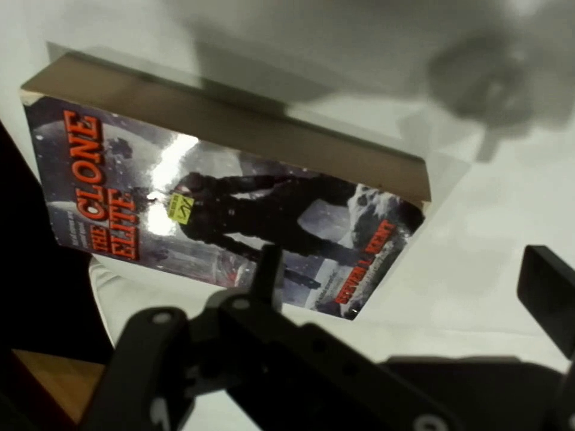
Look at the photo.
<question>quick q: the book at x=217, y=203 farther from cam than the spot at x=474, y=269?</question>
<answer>No</answer>
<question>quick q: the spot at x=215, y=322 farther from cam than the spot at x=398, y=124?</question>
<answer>No</answer>
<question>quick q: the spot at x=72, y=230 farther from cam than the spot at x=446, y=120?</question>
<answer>Yes</answer>
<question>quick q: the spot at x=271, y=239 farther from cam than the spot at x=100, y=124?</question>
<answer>Yes</answer>
